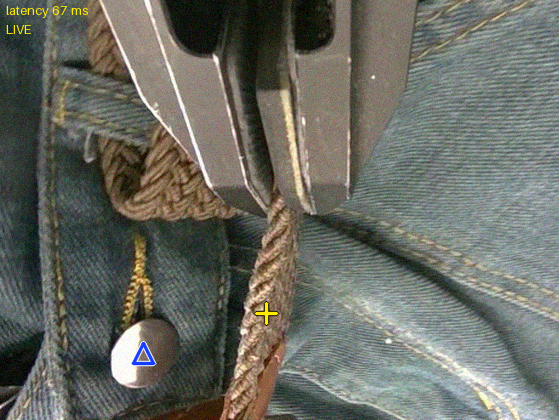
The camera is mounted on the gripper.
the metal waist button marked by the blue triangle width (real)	16mm.
